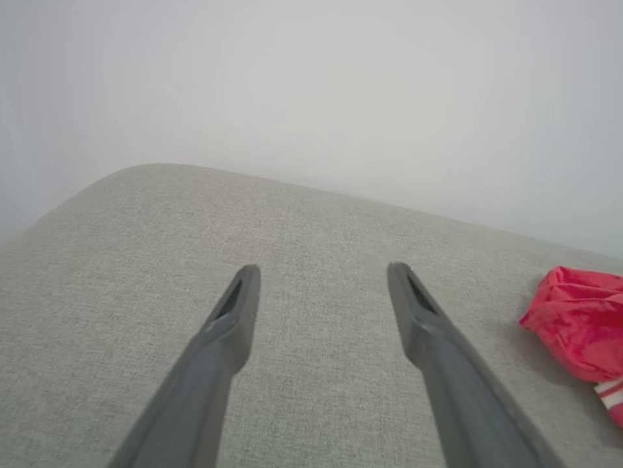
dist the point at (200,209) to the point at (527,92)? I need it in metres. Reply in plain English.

Taking depth into account, the point at (200,209) and the point at (527,92) are 0.526 metres apart.

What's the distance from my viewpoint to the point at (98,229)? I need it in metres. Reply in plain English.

The range from the camera to the point at (98,229) is 0.307 metres.

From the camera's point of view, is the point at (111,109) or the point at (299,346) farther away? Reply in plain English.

In terms of distance to the camera, between the point at (299,346) and the point at (111,109) the larger belongs to the point at (111,109).

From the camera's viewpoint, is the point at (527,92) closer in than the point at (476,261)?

no

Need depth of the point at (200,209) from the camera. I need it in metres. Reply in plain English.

The distance between the camera and the point at (200,209) comes out to 0.346 metres.

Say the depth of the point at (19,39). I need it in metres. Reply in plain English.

The picture puts the point at (19,39) at a depth of 0.509 metres.

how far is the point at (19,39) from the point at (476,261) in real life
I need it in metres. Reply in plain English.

The direct distance between the point at (476,261) and the point at (19,39) works out to 0.769 metres.

